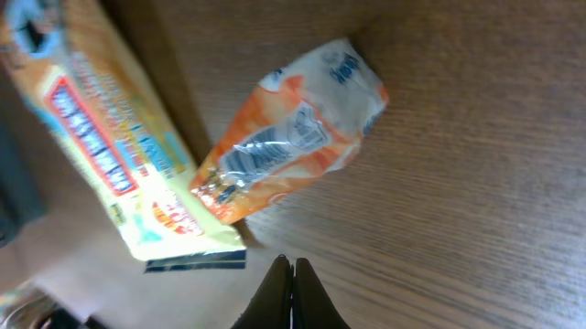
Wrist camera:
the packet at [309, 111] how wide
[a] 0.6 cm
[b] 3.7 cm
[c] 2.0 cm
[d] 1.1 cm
[b] 3.7 cm
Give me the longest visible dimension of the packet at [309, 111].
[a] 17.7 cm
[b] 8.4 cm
[b] 8.4 cm
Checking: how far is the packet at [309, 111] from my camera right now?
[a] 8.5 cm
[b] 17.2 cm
[a] 8.5 cm
